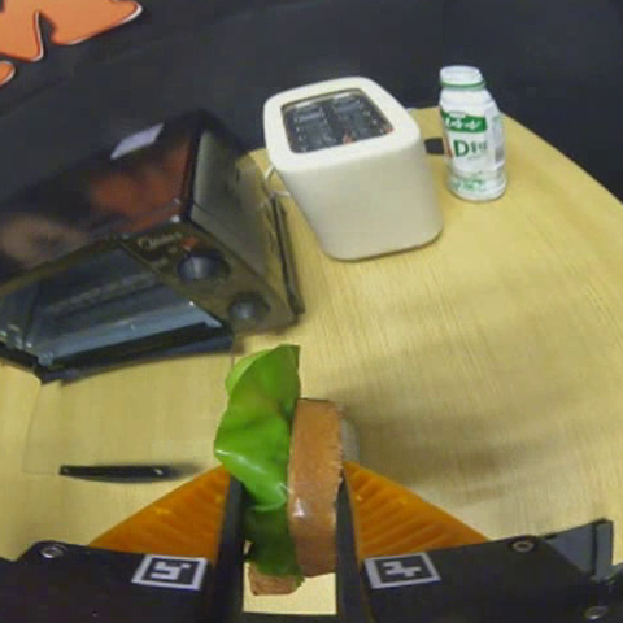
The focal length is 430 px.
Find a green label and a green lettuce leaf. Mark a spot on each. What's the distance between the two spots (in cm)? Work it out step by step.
Green label: pixel (466, 126), depth: about 31.9 cm
Green lettuce leaf: pixel (261, 423), depth: about 12.7 cm
Offset in the image plane: about 29.0 cm
Depth offset = 31.9 - 12.7 = 19.2 cm
Total distance = sqrt(offset in the image plane^2 + depth offset^2) = sqrt(29.0^2 + 19.2^2) = 34.8 cm
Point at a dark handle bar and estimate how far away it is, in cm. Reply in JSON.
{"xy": [123, 470], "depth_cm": 37.6}
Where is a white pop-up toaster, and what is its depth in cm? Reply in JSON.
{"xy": [353, 168], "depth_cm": 29.8}
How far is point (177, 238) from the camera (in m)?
0.269
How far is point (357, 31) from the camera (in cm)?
50.4
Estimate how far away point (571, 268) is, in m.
0.326
